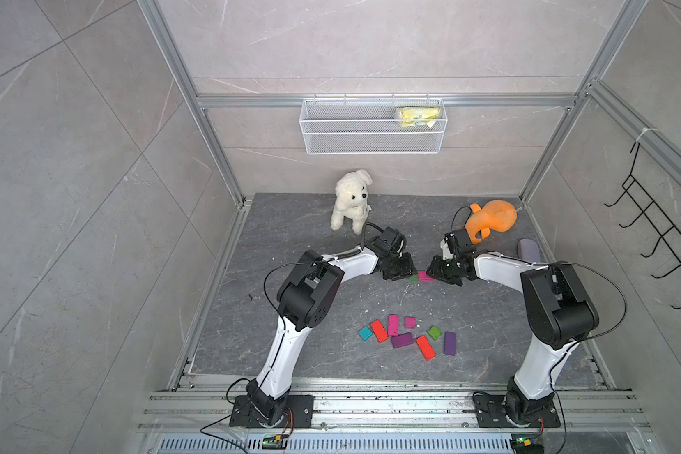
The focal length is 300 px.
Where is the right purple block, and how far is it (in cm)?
(449, 340), 87.0 cm
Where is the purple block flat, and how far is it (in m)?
(405, 338), 0.871 m
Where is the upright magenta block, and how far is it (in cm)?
(392, 319), 88.8 cm
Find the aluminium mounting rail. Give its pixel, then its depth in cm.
(594, 399), 78.4 cm
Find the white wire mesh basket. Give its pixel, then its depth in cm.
(393, 126), 91.0 cm
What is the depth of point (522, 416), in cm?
67.9
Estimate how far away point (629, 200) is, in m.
0.784
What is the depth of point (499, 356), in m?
0.843
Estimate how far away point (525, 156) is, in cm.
111.4
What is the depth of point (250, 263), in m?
1.041
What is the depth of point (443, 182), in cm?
120.7
